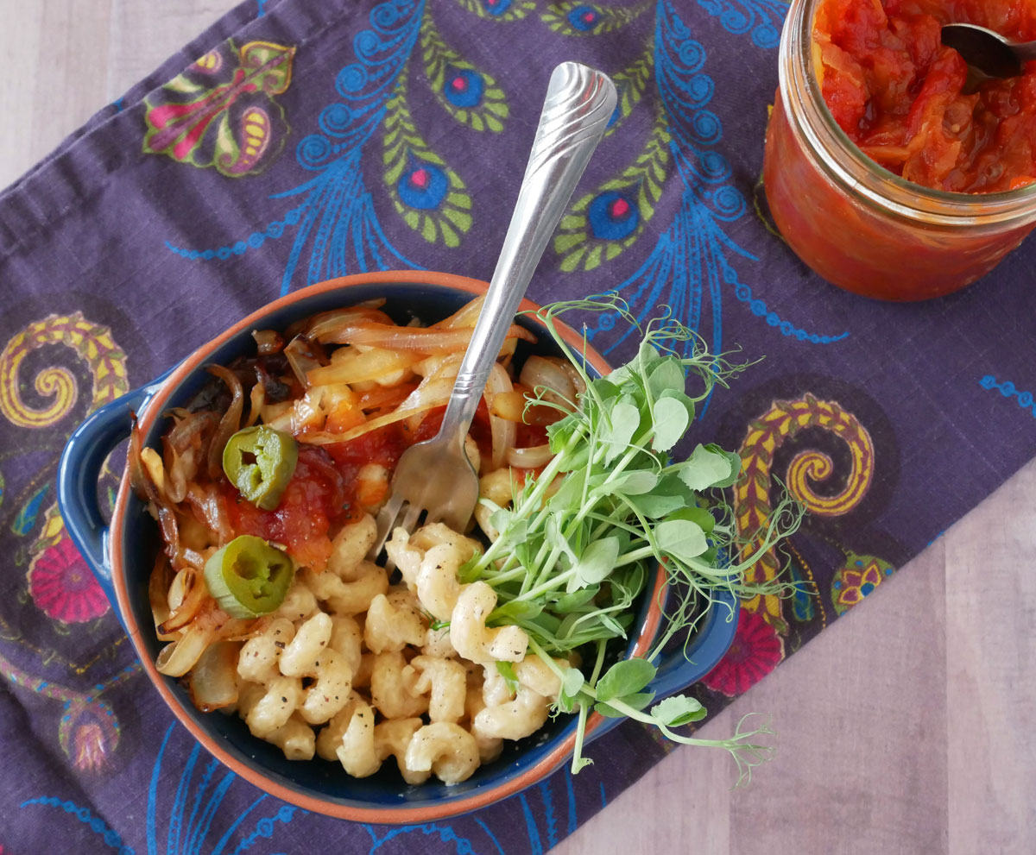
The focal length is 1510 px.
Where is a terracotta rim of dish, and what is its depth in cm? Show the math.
Location: (162, 680)
Endpoints: (279, 299), (399, 821)
Size in the image = √((399 - 279)² + (821 - 299)²) = 536 px
Actual size ≈ 15.6 cm
Depth = focal length · actual size / size in the image = 1510 · 15.6 / 536 = 43.9 cm
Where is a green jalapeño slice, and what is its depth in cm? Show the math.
Location: (249, 576)
Endpoints: (205, 583), (294, 570)
Size in the image = √((294 - 205)² + (583 - 570)²) = 90 px
Actual size ≈ 2.6 cm
Depth = focal length · actual size / size in the image = 1510 · 2.6 / 90 = 43.6 cm
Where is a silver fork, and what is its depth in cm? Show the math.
Location: (521, 253)
Endpoints: (388, 568), (591, 71)
Size in the image = √((591 - 388)² + (568 - 71)²) = 537 px
Actual size ≈ 15.7 cm
Depth = focal length · actual size / size in the image = 1510 · 15.7 / 537 = 44.1 cm
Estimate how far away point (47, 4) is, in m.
0.55
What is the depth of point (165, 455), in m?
0.45
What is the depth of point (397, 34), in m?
0.53
